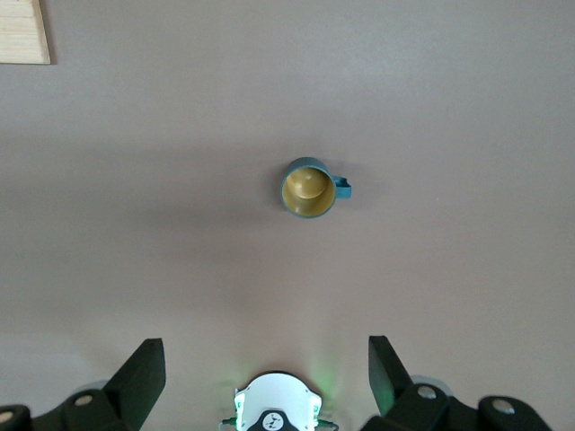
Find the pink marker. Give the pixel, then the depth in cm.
I don't see a pink marker.

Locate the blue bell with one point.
I can't see the blue bell here.

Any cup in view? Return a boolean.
True

